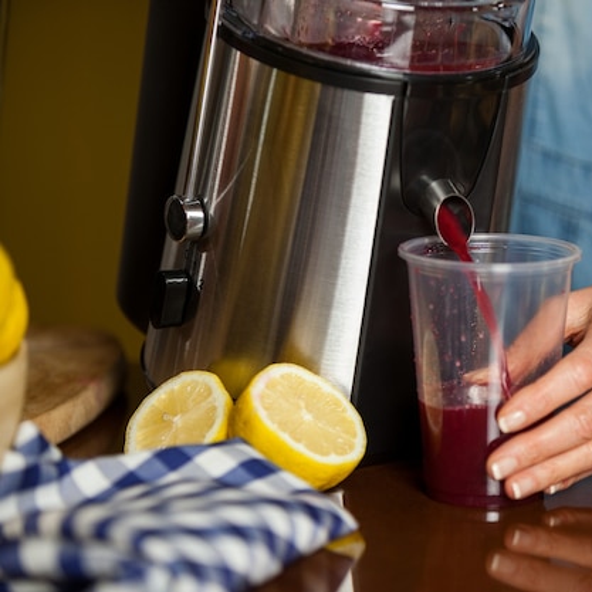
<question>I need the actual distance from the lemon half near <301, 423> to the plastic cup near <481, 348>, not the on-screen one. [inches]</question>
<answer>Around 3.9 inches.</answer>
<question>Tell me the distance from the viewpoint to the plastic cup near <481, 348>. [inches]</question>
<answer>Around 38.4 inches.</answer>
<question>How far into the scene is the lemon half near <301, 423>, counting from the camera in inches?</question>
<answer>Around 39.0 inches.</answer>
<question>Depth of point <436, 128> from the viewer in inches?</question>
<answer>Around 39.5 inches.</answer>
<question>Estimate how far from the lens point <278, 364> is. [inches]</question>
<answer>Around 39.9 inches.</answer>
